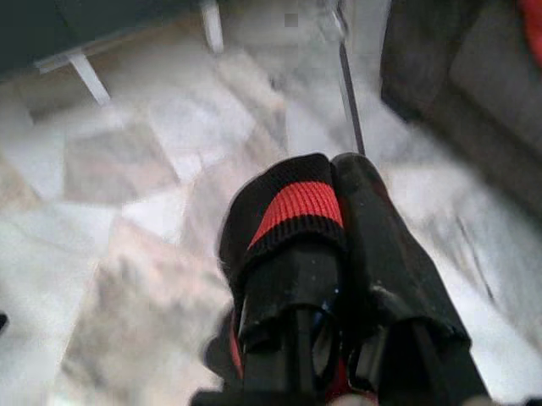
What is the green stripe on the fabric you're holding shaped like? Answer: The stripe is red, not green.
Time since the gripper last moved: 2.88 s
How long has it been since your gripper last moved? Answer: 2.88 s
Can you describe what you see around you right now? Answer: My black gripper is closed around a piece of black ribbed fabric with a red band. Below it is a pale marble-patterned floor in white, grey and pinkish tones. A dark piece of furniture with light legs is at the upper left, and a dark upholstered seat with something red on it is at the upper right.
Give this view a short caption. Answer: Gripper holding knit fabric above a marble floor
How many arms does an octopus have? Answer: Eight
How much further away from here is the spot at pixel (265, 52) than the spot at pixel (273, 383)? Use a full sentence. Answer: The spot at pixel (265, 52) is more remote from the camera than the spot at pixel (273, 383) by 102.7 cm.
